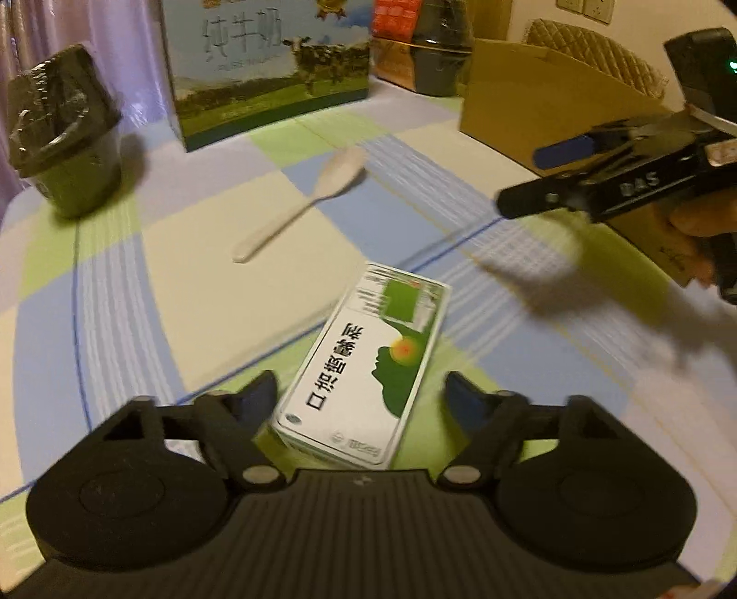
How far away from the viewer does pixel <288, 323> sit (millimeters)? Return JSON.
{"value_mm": 204}
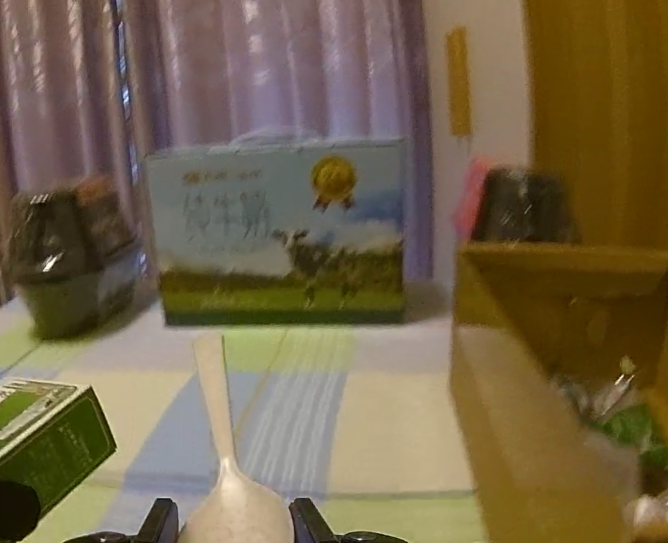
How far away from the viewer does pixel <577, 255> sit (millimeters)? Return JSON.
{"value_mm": 432}
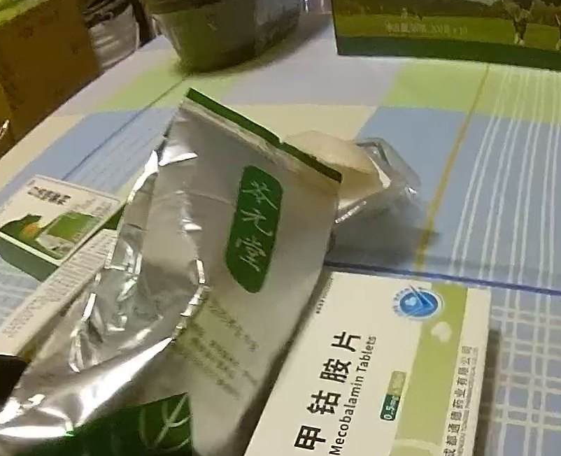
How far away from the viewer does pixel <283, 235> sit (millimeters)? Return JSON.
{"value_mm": 195}
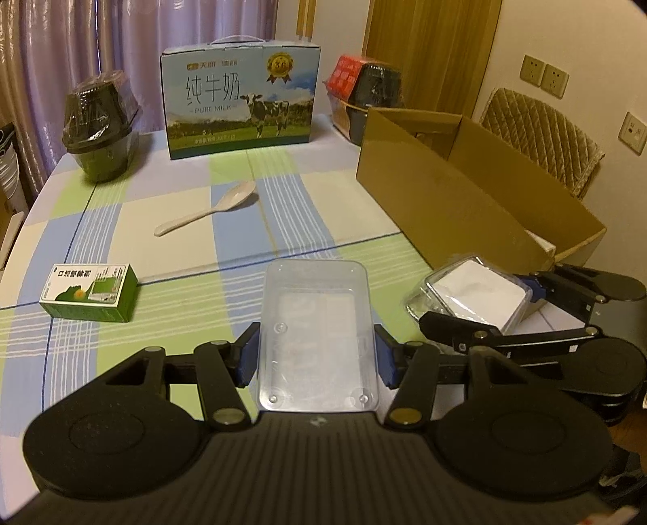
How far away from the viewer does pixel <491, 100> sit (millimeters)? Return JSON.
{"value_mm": 755}
